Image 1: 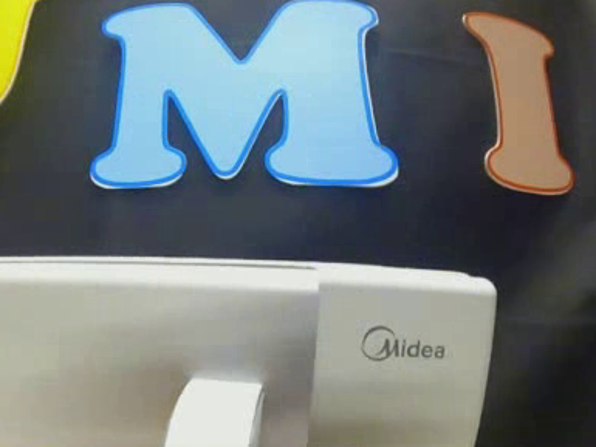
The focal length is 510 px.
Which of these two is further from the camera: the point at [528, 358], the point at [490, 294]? The point at [528, 358]
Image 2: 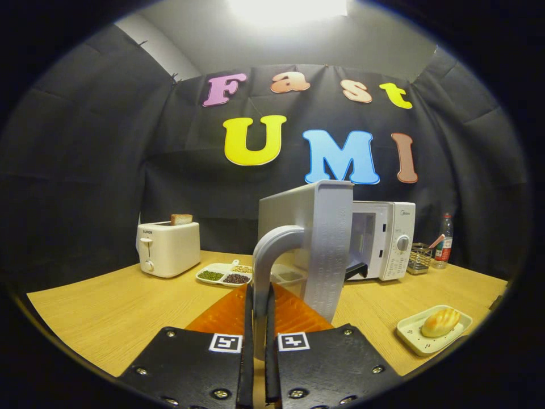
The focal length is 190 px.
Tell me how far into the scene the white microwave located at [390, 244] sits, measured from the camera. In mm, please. 384mm
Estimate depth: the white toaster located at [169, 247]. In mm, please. 414mm
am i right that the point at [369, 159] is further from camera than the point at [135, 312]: Yes
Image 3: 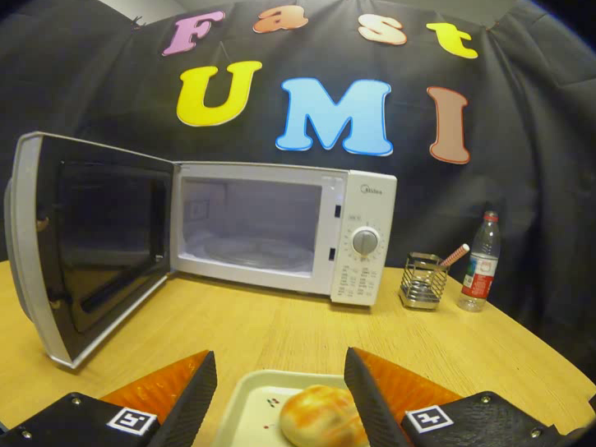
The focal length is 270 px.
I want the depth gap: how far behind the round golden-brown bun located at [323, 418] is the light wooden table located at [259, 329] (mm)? 194mm
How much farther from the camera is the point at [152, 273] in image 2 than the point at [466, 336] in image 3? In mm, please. 66mm
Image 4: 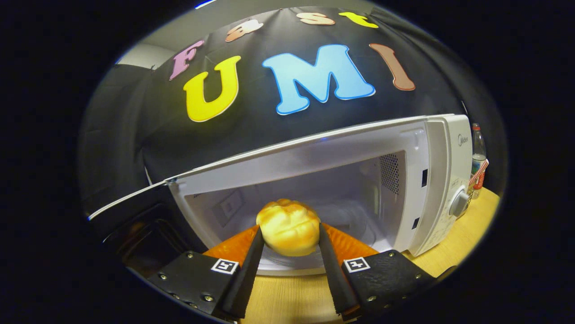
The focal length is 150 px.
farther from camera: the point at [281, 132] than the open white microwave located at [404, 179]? Yes
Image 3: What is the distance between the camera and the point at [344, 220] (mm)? 403mm
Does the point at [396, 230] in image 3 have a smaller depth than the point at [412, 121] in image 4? No
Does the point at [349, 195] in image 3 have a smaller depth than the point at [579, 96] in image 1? Yes
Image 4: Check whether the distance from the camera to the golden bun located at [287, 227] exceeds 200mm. No
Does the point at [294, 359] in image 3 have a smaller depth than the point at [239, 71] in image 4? Yes
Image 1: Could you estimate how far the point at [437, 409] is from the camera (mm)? 176mm
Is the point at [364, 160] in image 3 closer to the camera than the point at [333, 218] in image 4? No
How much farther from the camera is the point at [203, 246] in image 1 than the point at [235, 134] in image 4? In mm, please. 69mm
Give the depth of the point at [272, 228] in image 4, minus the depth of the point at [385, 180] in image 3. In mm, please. -262mm
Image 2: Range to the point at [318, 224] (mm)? 113mm
